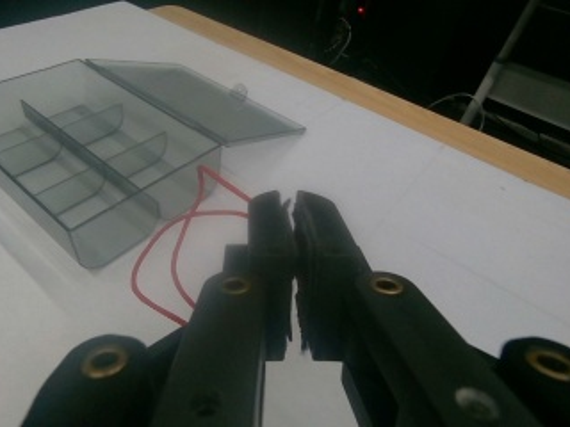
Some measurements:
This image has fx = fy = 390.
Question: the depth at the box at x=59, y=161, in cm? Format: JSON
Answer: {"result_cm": 30.0}

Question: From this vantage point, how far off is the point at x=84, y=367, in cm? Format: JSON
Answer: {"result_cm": 5.5}

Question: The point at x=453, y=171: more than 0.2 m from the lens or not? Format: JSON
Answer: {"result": true}

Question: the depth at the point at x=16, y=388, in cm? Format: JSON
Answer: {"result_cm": 18.2}

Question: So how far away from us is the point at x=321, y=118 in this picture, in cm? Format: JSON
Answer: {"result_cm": 41.1}

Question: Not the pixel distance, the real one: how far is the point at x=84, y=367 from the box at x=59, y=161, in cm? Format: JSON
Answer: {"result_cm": 29.6}

